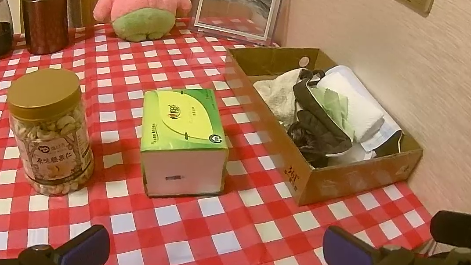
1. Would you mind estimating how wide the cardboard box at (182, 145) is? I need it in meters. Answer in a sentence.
Side to side, the width of the cardboard box at (182, 145) is about 0.092 meters.
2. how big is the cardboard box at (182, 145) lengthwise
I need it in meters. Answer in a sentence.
The estimated length of the cardboard box at (182, 145) is 0.138 meters.
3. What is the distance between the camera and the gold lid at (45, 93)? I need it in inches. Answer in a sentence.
The depth of the gold lid at (45, 93) is 12.8 inches.
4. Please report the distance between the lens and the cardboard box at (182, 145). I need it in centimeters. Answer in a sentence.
The range from the camera to the cardboard box at (182, 145) is 35.0 centimeters.
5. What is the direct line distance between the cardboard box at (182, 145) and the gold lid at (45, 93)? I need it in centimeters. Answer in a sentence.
The distance separating the cardboard box at (182, 145) and the gold lid at (45, 93) is roughly 16.4 centimeters.
